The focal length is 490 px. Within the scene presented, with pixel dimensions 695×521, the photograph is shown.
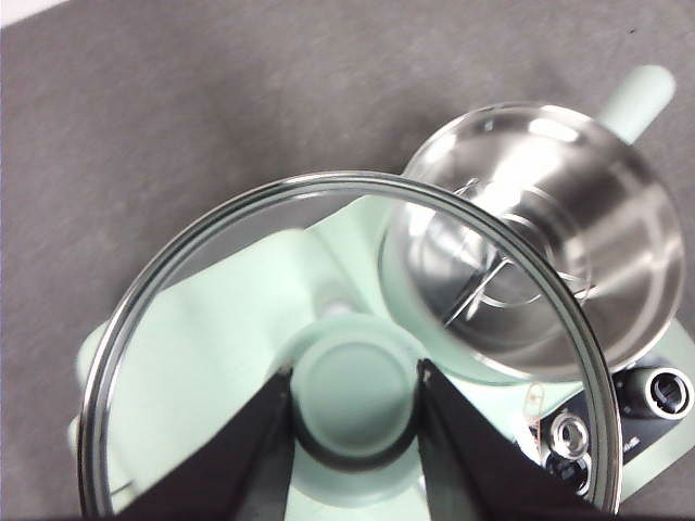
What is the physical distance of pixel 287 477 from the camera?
0.362 ft

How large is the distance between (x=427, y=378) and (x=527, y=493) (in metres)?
0.041

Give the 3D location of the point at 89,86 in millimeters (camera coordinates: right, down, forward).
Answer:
(-231, -152, 430)

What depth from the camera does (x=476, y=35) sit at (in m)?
0.464

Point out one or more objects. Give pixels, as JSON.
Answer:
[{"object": "steamer", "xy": [539, 244]}]

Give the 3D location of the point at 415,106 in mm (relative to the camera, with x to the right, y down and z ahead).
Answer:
(53, -138, 440)

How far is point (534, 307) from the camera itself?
0.332m

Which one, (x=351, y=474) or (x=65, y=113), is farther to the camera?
(x=65, y=113)

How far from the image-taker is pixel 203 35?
0.449 meters

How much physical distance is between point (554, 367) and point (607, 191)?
114mm

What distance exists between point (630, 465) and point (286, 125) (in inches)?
14.20

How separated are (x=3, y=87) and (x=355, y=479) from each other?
1.587 feet

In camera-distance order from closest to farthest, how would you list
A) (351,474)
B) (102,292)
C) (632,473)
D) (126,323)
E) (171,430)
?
(351,474), (126,323), (171,430), (632,473), (102,292)

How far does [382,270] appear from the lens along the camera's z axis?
1.110 ft

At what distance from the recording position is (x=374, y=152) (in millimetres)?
426

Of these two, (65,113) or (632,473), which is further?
(65,113)

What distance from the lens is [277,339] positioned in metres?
0.296

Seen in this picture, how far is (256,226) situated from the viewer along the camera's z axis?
403mm
